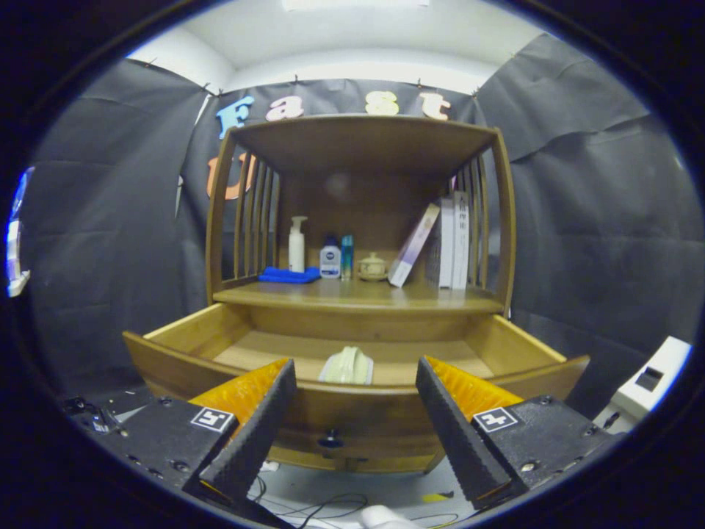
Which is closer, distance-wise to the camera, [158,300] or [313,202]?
[313,202]

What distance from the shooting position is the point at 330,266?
0.702 meters

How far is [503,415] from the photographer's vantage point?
60mm

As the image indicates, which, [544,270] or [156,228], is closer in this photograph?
[544,270]

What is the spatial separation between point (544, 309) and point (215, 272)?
1.138 meters

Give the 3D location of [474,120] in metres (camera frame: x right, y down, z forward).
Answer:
(0.720, -1.008, 1.046)

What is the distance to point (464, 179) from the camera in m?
0.554

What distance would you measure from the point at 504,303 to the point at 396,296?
213 millimetres

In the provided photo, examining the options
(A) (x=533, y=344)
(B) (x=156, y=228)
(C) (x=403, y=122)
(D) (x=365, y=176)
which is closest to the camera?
(A) (x=533, y=344)

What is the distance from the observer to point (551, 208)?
716mm

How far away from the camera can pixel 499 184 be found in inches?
14.56

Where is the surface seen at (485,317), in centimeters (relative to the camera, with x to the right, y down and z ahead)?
(24.9, 11.1, 39.3)

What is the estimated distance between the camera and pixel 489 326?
0.369 m

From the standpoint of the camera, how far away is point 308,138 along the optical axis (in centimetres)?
46.1

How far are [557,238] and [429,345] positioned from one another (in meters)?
0.773

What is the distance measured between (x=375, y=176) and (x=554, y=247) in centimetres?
77.7

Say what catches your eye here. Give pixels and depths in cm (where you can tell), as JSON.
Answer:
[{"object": "bench", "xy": [358, 295]}, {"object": "pulled-out drawer", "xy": [351, 411], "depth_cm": 15.9}, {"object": "blue cloth", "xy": [288, 275], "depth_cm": 59.9}]

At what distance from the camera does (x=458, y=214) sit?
53.9cm
